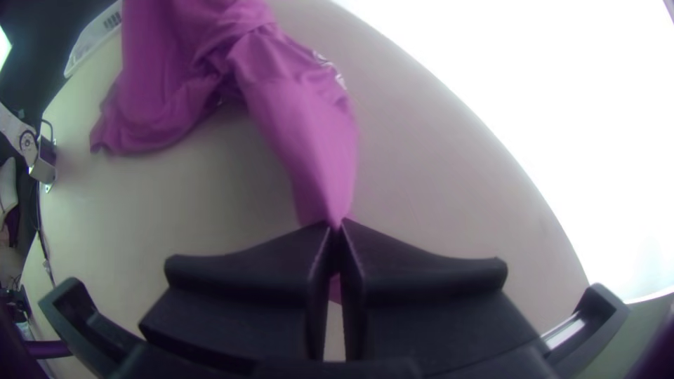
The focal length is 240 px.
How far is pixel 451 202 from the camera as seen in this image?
0.858 feet

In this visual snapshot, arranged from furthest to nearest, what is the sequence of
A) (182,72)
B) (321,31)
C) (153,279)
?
(321,31) → (182,72) → (153,279)

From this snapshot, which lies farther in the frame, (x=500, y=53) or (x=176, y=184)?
(x=500, y=53)

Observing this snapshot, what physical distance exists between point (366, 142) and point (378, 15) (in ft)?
1.00

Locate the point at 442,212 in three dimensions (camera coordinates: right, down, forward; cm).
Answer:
(12.1, 5.9, 25.6)

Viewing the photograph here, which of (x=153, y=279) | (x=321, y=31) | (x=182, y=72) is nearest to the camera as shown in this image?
(x=153, y=279)

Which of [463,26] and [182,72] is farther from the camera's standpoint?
[463,26]

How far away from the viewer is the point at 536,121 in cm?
33.9

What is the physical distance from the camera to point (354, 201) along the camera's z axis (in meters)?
0.25

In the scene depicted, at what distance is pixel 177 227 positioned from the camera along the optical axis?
22.0cm

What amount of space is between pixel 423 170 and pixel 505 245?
0.16 metres

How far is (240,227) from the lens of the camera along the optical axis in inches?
9.05

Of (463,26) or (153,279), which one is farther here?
(463,26)

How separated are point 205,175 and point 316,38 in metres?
0.26

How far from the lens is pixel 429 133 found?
295 millimetres

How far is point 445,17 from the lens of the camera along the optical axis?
0.43m

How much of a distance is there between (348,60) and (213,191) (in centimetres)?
25.4

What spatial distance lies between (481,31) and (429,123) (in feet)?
0.97

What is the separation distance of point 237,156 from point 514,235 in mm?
370

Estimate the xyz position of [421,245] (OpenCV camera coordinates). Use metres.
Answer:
(0.091, 0.092, 0.240)

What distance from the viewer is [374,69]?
32.9 cm

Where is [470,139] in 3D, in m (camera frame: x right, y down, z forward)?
(0.185, -0.030, 0.299)

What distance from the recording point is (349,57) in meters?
0.33
